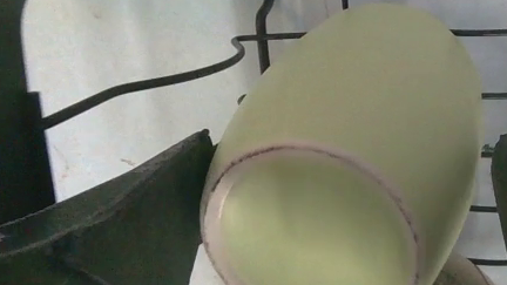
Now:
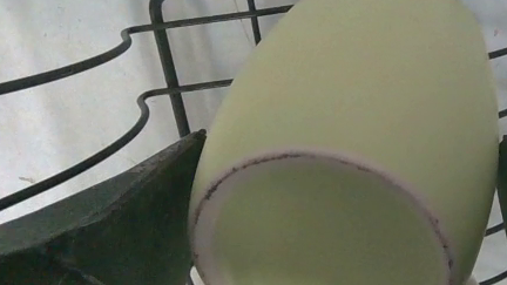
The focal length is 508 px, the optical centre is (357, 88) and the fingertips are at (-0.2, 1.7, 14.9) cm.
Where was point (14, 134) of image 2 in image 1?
[122, 121]
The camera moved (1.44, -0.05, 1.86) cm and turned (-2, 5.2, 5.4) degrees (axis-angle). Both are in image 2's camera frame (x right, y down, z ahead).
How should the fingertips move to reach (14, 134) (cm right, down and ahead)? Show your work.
Same point in image 1: (122, 121)
Lens distortion: small
Without the rotation = (122, 121) rotated by (2, -5.2, -5.4) degrees = (68, 130)
Parallax in x = 68 - 14 = 54 px
Pixels from centre = 68 - 357 = -289 px
Depth = (focal length · move right - pixels from centre · move ahead) / parallax = (508 · 1.44 - (-289) · 1.86) / 54 = (731.52 - (-537.54)) / 54 = 1269.06 / 54 = 23.5 cm
Right of the camera ≈ -16.1 cm
Down from the camera ≈ 2.2 cm
From the fingertips = (right, down, depth) - fingertips = (-16.1, 2.2, 23.5) - (-0.2, 1.7, 14.9) = (-15.9, 0.5, 8.6) cm
Between the fingers? no
